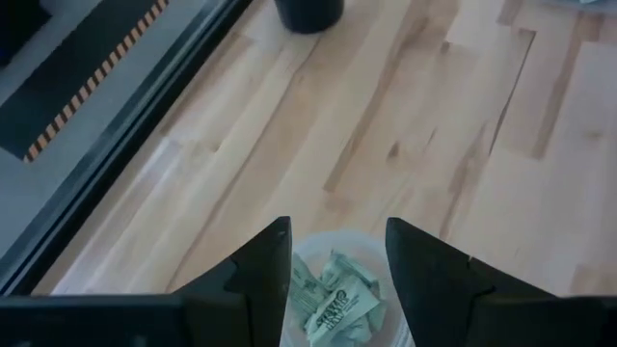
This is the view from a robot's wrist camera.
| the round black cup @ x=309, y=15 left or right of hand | Left. |
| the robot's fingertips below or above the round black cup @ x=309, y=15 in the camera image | Below. |
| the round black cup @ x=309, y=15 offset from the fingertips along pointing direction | 32.3 cm. |
